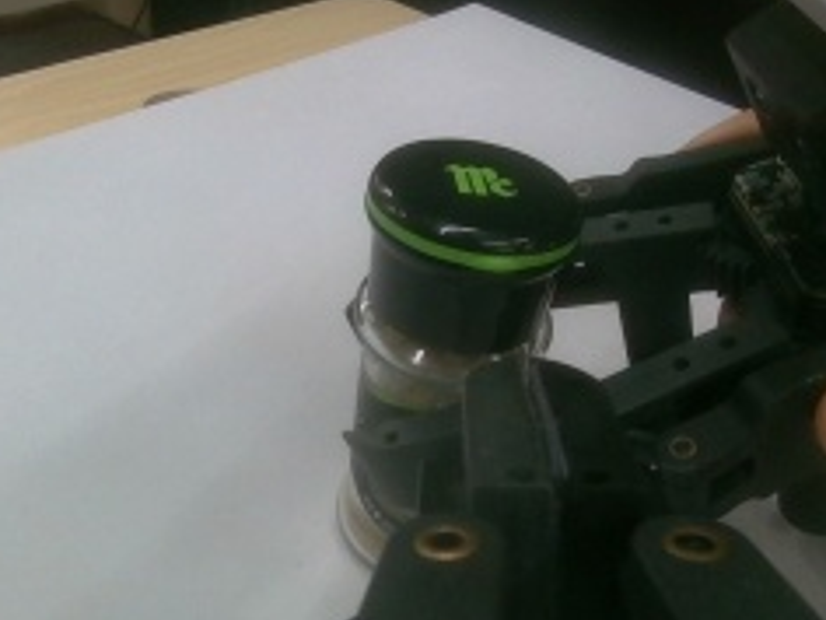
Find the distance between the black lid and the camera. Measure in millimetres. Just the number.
135

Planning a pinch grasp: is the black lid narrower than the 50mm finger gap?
Yes.

